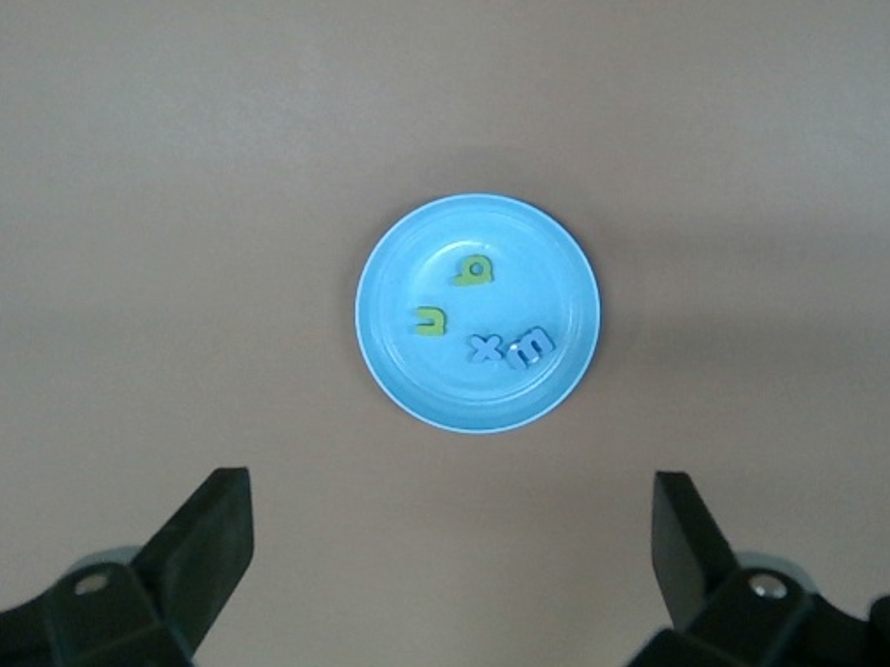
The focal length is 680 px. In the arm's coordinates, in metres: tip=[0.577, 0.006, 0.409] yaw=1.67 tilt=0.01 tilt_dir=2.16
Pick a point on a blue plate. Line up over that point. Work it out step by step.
Blue plate: at (479, 289)
Where the gripper would land: (478, 285)
Error right in the image ≈ 0.001 m
Error up in the image ≈ -0.003 m
Image right, in the arm's axes = (cos(yaw), sin(yaw)) = (cos(1.67), sin(1.67)) = (-0.099, 0.995)
Image up, in the arm's axes = (-sin(yaw), cos(yaw)) = (-0.995, -0.099)
Move = error right × image right + error up × image up = 0.001 × (-0.099, 0.995) + (-0.003) × (-0.995, -0.099) = (0.003, 0.001) m
Goal = tip + move = (0.577, 0.006) + (0.003, 0.001) = (0.580, 0.007) m
Length of the move = √(0.003² + 0.001²) = 0.003 m
Lined up to begin with (within 0.02 m)? 0.003 < 0.02, so yes
